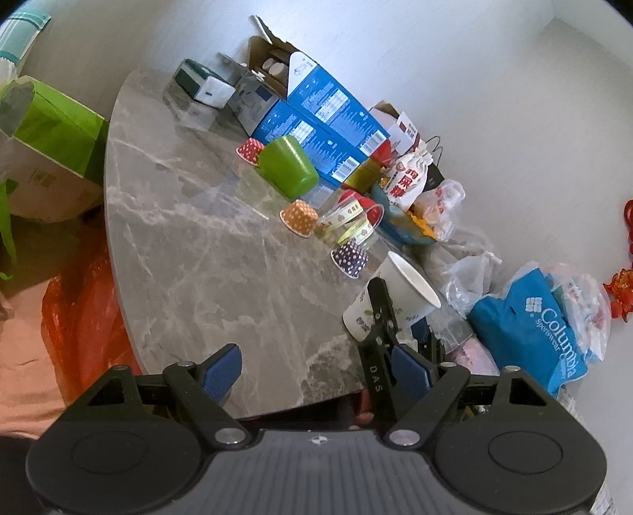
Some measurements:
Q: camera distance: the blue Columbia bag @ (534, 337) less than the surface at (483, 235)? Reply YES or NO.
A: YES.
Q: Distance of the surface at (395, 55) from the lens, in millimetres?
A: It's roughly 742 mm from the lens.
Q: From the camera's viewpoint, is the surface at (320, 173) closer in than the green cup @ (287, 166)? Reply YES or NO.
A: NO.
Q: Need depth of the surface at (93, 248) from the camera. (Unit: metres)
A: I'd estimate 0.381 m.
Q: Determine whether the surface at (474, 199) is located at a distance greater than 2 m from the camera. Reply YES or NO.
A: NO.
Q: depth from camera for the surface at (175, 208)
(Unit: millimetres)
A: Roughly 233 mm from the viewpoint.
